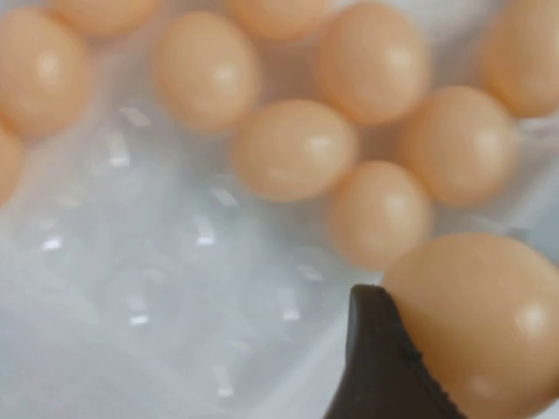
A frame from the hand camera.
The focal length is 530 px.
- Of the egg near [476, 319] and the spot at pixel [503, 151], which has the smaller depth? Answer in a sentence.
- Comparing how far the egg near [476, 319] and the spot at pixel [503, 151] are from the camera, the nearer is the egg near [476, 319].
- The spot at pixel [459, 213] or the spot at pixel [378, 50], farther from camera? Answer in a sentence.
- In this photo, of the spot at pixel [459, 213] and the spot at pixel [378, 50], the more distant one is the spot at pixel [459, 213].
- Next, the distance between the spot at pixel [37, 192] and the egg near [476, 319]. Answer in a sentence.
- Going straight from the spot at pixel [37, 192] to the egg near [476, 319] covers 21.9 centimeters.
